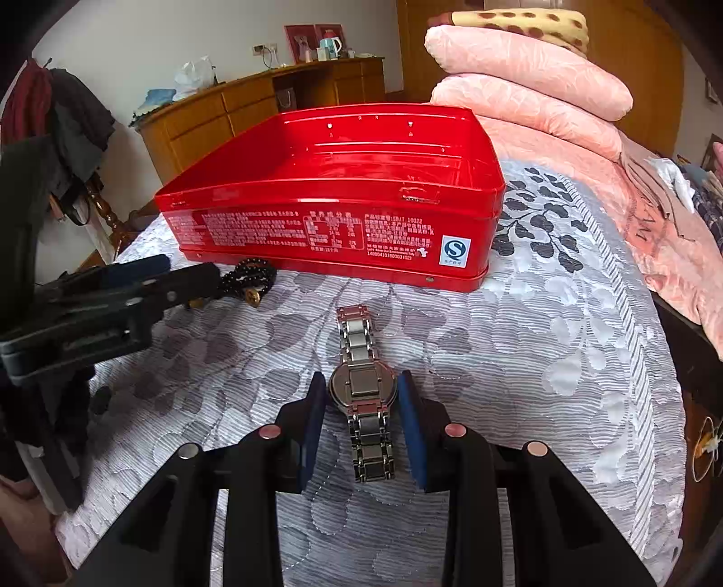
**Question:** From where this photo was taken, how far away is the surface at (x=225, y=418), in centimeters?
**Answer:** Around 12.3 cm.

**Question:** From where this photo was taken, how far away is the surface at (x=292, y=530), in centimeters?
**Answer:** Around 8.8 cm.

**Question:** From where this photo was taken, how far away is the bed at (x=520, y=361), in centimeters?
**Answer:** Around 12.6 cm.

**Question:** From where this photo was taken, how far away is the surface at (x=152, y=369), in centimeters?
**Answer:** Around 14.4 cm.

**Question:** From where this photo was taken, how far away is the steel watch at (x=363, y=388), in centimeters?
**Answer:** Around 11.3 cm.

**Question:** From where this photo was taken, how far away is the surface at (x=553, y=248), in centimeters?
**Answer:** Around 17.8 cm.

